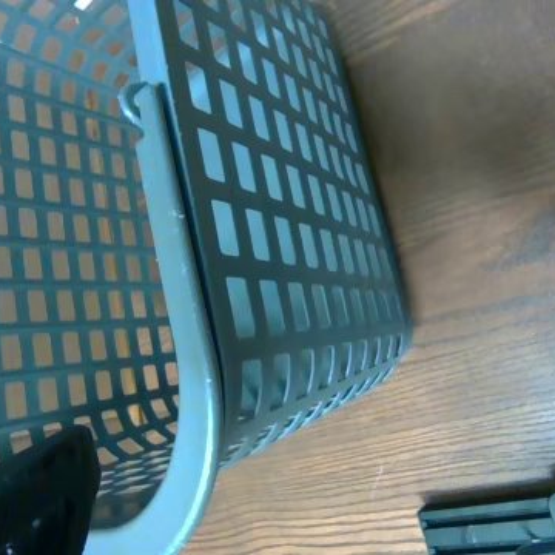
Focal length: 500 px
Operator: How far must you still advance to be level with the basket at <113, 170>? No need to be exact. Don't use digits.
Robot: Thirty-six centimetres.
Operator: Side of the basket at <113, 170> with respect to the end effector: left or right?
Robot: Left.
